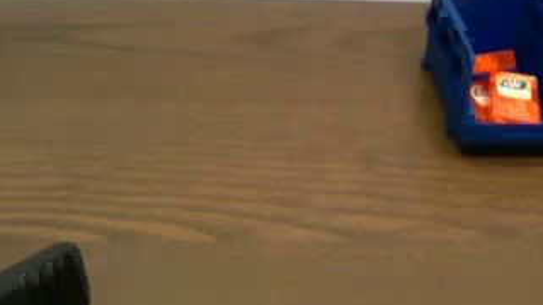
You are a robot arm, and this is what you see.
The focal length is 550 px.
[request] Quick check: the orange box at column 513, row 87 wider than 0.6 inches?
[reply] yes
